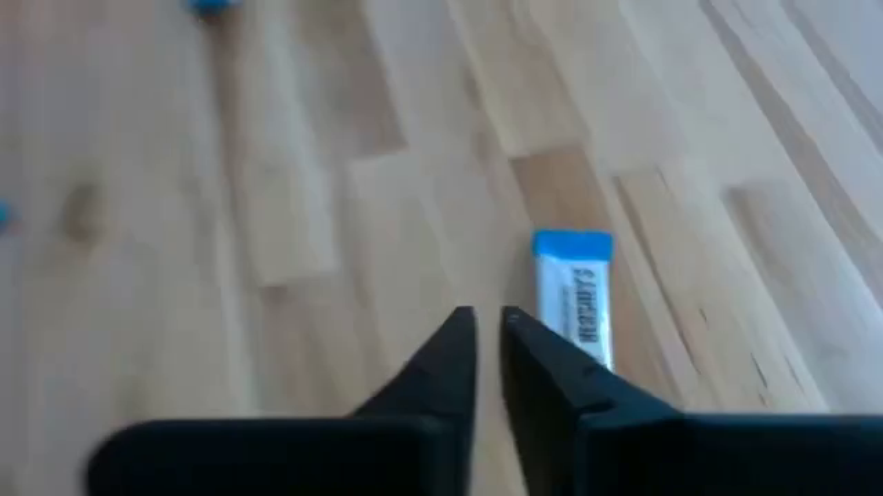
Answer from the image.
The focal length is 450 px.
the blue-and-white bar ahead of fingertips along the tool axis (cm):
7.0
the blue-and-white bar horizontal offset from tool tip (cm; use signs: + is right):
4.0
